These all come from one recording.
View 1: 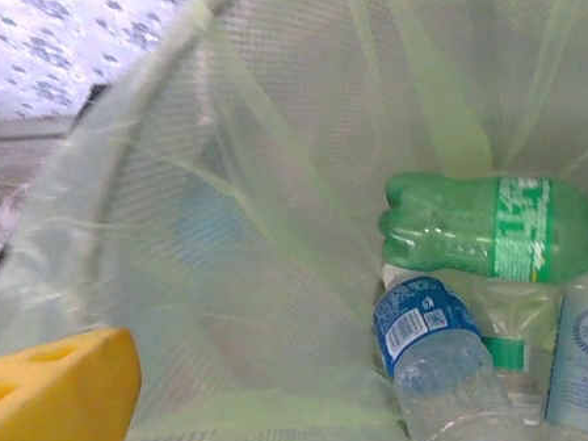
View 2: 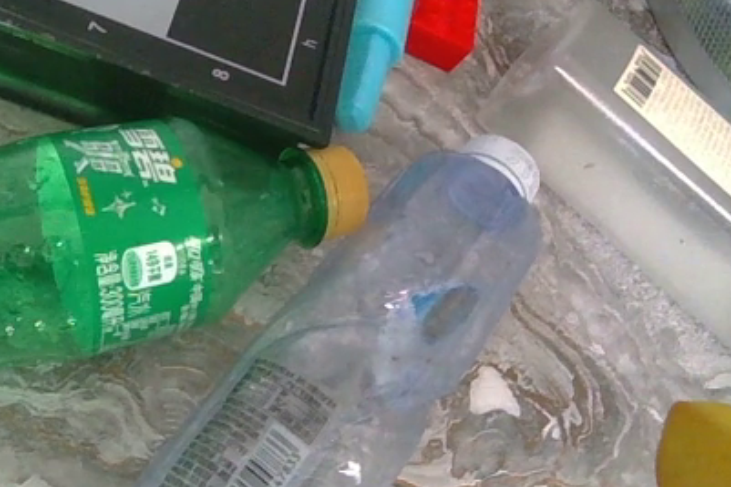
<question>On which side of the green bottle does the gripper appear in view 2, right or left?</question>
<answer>right</answer>
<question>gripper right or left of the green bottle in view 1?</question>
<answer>left</answer>
